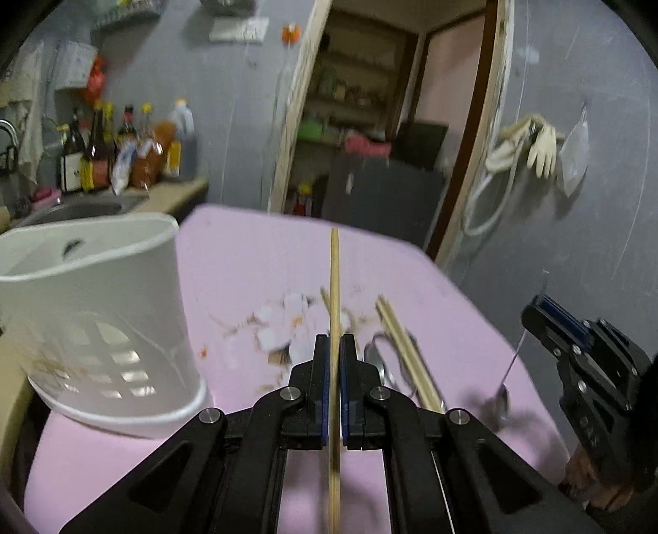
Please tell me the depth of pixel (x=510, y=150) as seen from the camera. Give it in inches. ~26.7 inches.
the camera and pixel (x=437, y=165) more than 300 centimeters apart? No.
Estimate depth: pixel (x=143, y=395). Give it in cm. ~10.5 centimeters.
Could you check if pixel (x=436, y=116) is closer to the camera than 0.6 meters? No.
